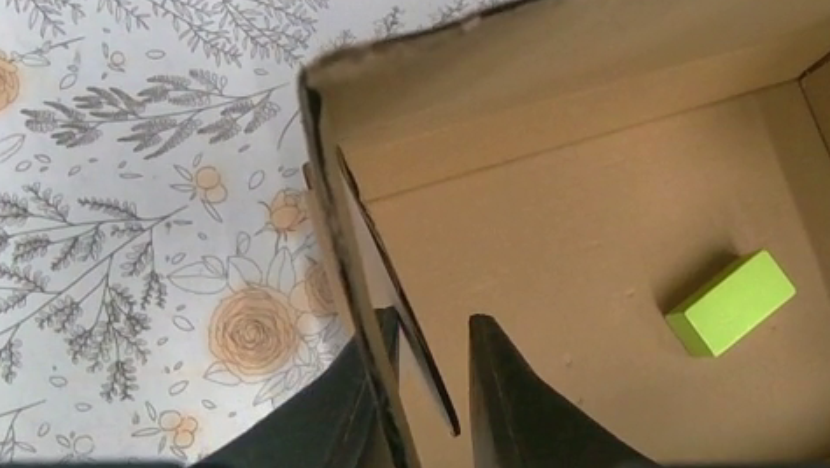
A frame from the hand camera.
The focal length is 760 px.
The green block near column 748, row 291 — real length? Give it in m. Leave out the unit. 0.056
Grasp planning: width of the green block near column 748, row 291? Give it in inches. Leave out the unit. 1.1
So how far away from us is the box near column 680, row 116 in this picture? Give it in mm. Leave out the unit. 371
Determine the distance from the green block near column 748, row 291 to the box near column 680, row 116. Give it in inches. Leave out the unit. 3.6
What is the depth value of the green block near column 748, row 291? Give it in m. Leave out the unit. 0.345
